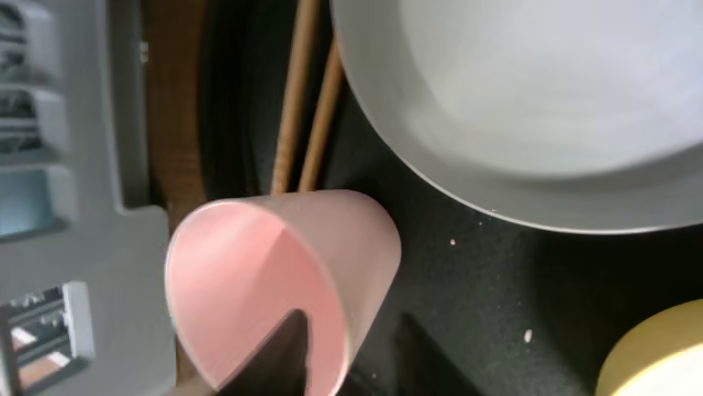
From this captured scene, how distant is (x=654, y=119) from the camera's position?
0.126m

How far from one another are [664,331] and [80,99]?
0.280m

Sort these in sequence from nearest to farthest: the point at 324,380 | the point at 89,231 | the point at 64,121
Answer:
the point at 324,380, the point at 64,121, the point at 89,231

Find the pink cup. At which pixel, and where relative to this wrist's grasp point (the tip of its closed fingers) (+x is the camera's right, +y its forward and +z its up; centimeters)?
(287, 264), offset (-2.8, 7.0, 0.4)

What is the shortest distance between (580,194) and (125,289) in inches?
10.60

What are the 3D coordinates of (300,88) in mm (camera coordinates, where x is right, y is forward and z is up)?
(-24, 177, 54)

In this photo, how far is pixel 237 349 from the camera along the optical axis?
5.36 inches

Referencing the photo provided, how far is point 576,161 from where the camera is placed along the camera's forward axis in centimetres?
13.9

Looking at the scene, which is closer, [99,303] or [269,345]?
[269,345]

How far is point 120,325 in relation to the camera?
0.792ft

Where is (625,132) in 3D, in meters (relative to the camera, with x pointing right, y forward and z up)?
(0.102, 0.130, 0.024)

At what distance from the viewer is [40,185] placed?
0.196 meters

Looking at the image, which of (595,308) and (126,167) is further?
(126,167)

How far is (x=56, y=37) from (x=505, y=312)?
260 mm

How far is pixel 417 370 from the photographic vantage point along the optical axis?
6.5 centimetres

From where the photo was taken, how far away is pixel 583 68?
0.132m

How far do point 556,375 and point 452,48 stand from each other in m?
0.151

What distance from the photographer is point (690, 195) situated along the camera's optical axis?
11.6 centimetres
